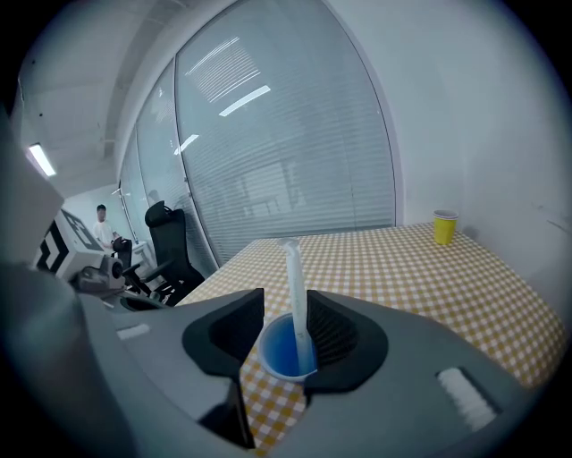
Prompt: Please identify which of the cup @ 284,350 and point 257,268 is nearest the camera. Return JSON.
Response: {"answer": "cup @ 284,350"}

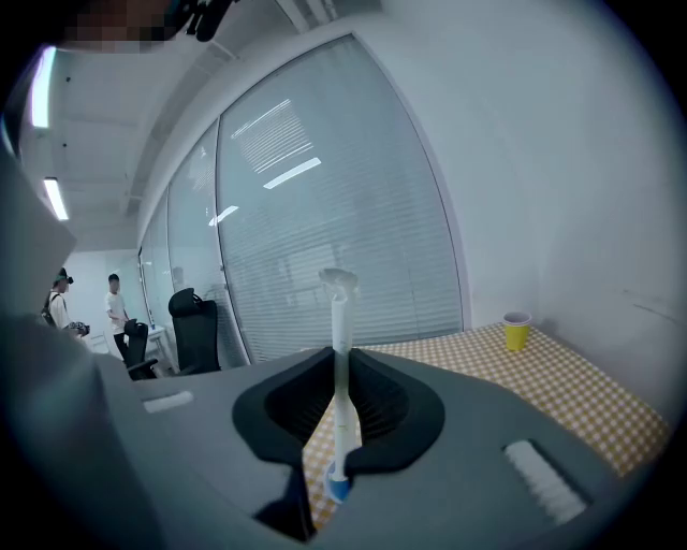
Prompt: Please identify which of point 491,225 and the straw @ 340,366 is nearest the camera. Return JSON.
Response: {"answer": "straw @ 340,366"}

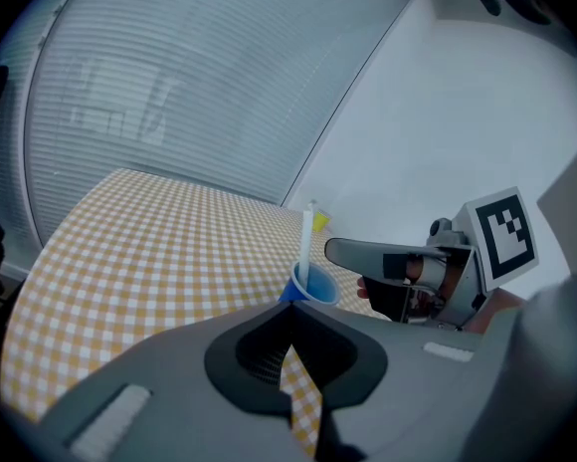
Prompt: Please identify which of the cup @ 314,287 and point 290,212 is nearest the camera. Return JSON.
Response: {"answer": "cup @ 314,287"}

